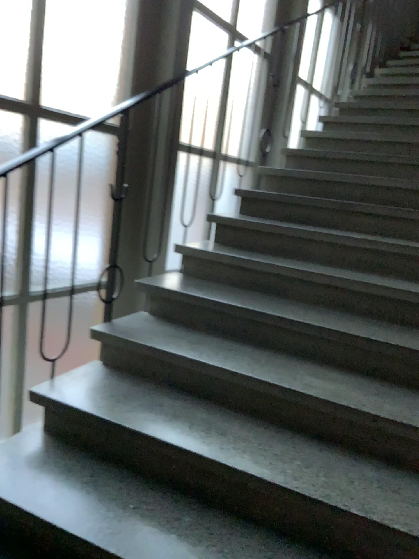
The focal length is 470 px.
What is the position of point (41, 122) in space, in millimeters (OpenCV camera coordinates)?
(-734, -663, 2059)

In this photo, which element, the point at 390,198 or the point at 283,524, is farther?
the point at 390,198

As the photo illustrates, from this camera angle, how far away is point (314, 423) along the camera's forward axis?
1.61 m

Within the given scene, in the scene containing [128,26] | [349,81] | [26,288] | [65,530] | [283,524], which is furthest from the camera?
[349,81]

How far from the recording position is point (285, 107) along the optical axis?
3893 millimetres

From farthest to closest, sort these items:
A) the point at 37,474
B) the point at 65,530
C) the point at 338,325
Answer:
the point at 338,325, the point at 37,474, the point at 65,530

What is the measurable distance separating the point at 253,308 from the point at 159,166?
3.82 ft

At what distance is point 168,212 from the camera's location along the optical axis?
274 cm

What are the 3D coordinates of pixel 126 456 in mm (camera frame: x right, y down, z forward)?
(-276, 614, 1576)

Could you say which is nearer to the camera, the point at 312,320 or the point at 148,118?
the point at 312,320

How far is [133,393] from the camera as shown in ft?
5.78

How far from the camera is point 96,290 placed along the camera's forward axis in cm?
251

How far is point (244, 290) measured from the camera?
2.31 meters

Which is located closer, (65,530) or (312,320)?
(65,530)

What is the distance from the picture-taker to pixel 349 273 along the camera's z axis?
221 centimetres

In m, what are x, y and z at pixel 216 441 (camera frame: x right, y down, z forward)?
(0.02, 0.54, 1.50)

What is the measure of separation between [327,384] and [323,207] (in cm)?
143

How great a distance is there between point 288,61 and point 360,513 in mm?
3565

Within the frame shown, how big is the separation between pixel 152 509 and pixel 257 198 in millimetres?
2097

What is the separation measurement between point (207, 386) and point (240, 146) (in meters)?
2.45

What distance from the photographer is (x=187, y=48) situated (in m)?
2.59

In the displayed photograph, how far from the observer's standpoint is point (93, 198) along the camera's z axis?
1.96 meters

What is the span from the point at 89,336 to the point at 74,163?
2.51 feet
